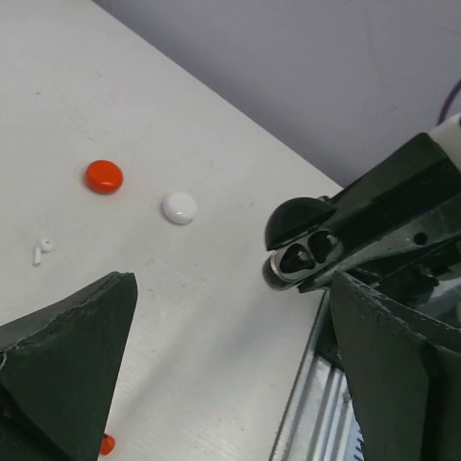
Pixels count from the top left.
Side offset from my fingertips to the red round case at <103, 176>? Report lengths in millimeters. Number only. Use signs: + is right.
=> -169
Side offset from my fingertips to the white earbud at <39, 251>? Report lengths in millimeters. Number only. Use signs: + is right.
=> -214
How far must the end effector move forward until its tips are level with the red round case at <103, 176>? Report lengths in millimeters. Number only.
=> 288
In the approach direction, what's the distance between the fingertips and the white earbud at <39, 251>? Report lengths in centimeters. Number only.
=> 16.8
